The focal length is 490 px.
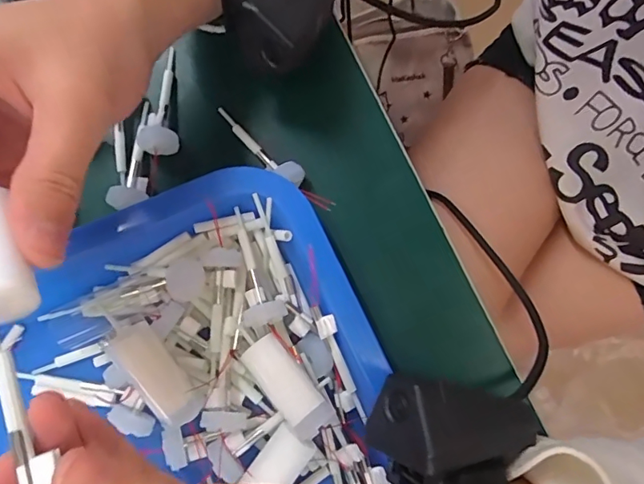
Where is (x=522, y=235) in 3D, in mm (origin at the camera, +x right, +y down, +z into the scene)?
(160, -5, 388)

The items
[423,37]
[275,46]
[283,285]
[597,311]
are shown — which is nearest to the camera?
[275,46]

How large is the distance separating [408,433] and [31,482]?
0.114 metres

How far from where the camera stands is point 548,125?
36.3 centimetres

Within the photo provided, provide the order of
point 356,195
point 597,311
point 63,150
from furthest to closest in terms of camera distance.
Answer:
1. point 597,311
2. point 356,195
3. point 63,150

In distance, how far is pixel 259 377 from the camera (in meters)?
0.222

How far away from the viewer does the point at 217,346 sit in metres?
0.233

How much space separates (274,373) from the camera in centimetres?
22.1

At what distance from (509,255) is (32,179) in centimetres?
33.5

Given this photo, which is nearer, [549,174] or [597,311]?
[549,174]

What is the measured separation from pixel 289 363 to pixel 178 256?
0.078 m

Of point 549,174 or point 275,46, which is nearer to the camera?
point 275,46

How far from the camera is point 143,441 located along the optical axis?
0.224 m

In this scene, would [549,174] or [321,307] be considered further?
[549,174]

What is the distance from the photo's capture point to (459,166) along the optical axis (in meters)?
0.386

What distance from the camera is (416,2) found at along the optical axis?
2.768 feet

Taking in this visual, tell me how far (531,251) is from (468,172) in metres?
0.083

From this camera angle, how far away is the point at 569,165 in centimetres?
37.6

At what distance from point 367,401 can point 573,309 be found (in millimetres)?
280

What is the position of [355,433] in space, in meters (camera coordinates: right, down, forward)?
(0.016, 0.094, 0.238)

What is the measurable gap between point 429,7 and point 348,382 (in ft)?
2.577

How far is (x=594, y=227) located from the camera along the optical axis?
0.401 m

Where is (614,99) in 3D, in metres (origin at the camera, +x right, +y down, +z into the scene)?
(0.204, -0.099, 0.340)
